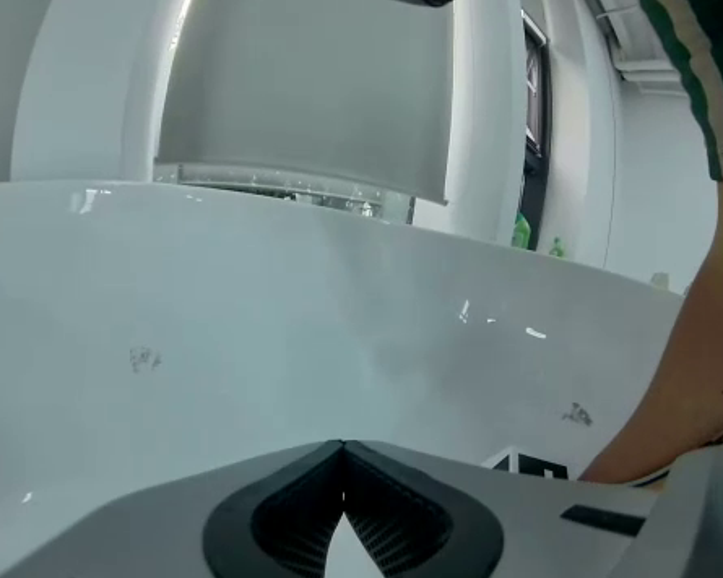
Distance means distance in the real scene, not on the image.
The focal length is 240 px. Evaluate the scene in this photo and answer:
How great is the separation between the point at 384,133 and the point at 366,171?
0.381 feet

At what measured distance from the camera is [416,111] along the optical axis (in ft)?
2.015

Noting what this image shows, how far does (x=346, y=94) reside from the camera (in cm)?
51.9

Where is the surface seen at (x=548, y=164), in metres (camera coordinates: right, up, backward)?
(0.975, 0.672, -1.088)

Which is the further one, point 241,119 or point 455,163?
point 455,163

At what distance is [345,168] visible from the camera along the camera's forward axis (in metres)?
0.557

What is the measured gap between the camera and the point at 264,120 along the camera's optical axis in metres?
0.452

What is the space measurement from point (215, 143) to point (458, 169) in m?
0.645

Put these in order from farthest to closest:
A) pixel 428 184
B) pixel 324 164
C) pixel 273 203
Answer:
pixel 428 184 > pixel 324 164 > pixel 273 203

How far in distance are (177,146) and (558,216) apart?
1.507 meters

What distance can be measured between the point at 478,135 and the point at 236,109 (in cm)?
62.0

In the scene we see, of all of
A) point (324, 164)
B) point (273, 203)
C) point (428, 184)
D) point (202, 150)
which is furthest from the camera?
point (428, 184)

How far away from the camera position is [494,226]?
629 millimetres

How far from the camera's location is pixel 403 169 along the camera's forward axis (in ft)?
2.083

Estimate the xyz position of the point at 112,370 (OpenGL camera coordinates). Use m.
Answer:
(-0.308, -0.092, -0.206)

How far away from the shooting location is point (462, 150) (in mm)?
681

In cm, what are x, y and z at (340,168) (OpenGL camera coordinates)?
(-4.5, 28.3, -55.1)

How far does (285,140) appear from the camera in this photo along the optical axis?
0.481 m

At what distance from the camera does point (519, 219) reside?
28.77 inches

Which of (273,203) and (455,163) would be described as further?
(455,163)

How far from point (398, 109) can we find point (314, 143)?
0.858ft

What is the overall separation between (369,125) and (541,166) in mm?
1097
